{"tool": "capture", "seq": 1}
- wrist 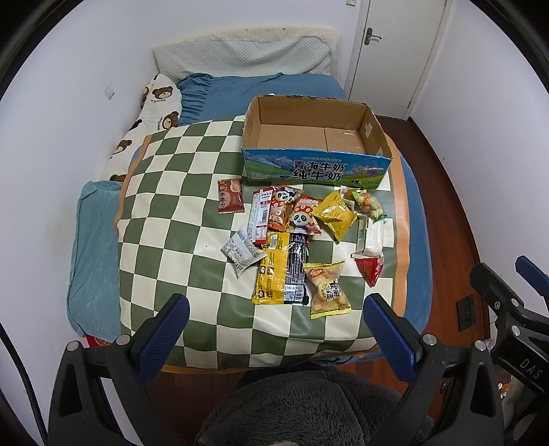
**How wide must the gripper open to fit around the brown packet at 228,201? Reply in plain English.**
I'd put it at 5.9cm.

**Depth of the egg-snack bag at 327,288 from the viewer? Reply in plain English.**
It's 39.8cm away.

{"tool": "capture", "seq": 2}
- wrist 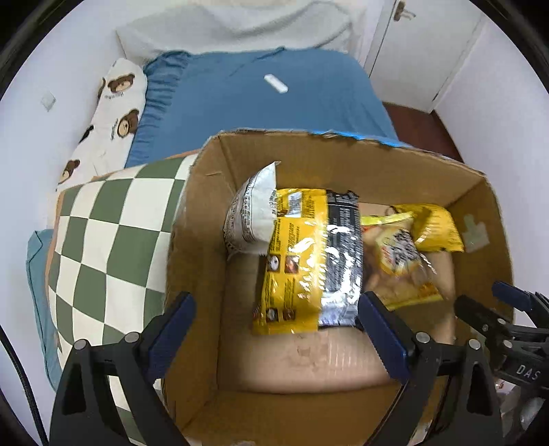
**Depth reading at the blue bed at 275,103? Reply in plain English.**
The depth is 75.8cm.

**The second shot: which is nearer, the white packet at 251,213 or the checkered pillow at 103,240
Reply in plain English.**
Should be the white packet.

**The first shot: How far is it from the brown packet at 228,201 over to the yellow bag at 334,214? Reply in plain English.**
approx 24.5cm

